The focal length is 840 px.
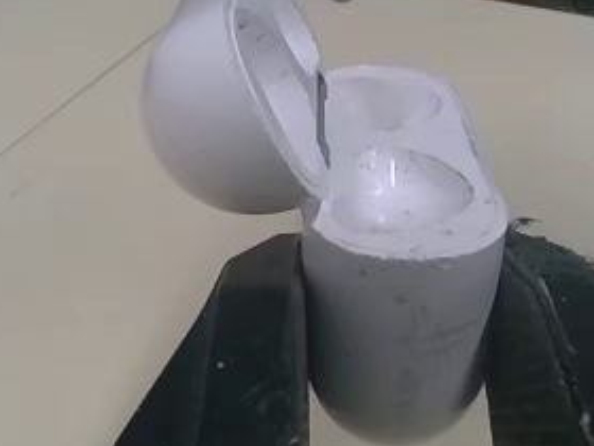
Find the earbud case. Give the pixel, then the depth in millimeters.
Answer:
(389, 249), 77 millimeters

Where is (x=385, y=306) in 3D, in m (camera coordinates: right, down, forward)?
(0.008, 0.008, 0.078)

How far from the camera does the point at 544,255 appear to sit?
0.272 ft

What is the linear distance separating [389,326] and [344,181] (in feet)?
0.051

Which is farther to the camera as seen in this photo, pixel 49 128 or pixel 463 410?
pixel 49 128

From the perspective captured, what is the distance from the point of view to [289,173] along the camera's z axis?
0.084 m

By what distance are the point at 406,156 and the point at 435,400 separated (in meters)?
0.025

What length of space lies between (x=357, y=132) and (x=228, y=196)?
0.62 inches

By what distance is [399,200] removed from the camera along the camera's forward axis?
0.083m

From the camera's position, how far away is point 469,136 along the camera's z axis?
0.310ft

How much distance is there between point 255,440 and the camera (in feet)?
0.210

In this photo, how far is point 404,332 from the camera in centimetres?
8.0

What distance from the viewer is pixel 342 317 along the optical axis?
81 millimetres

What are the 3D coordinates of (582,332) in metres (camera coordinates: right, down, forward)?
(0.024, 0.009, 0.071)

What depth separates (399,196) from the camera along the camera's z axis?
83 millimetres

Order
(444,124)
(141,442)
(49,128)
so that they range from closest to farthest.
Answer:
(141,442), (444,124), (49,128)
